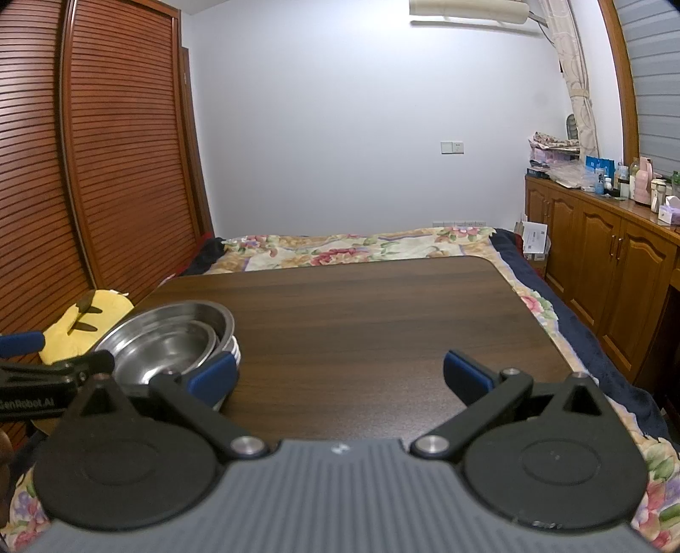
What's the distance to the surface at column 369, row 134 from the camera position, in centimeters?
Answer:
207.3 centimeters
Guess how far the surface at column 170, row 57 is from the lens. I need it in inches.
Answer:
42.4 inches
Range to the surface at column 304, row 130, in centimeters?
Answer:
210.9 centimeters
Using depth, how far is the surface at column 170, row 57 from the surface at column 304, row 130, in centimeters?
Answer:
117.7 centimeters
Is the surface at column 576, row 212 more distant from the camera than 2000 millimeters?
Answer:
no
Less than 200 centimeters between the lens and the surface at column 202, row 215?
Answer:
yes
